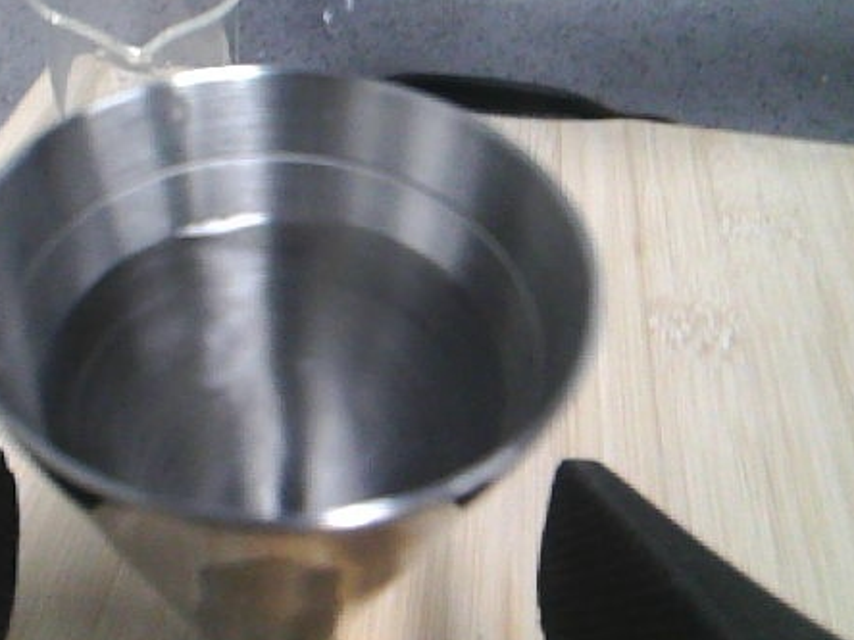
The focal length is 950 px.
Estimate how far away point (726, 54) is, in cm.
34.5
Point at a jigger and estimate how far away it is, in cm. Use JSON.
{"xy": [268, 306], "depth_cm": 11.5}
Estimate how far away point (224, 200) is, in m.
0.113
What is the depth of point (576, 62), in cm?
34.0
